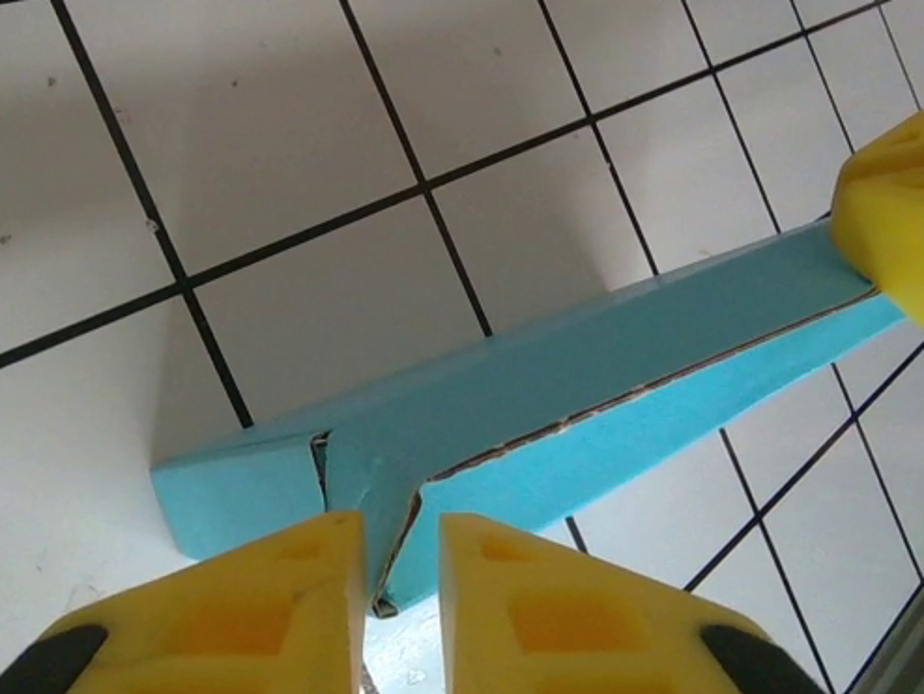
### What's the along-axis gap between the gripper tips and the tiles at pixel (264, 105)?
Around 18.6cm to go.

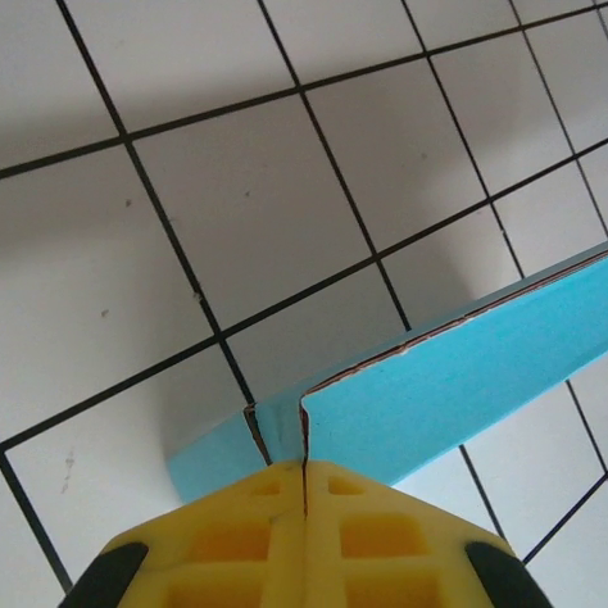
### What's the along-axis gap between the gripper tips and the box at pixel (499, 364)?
Around 5.9cm to go.

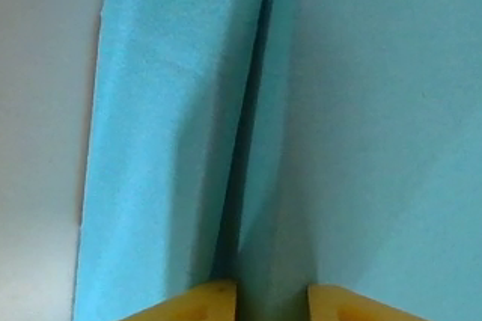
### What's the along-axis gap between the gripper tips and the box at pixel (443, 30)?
Around 4.7cm to go.

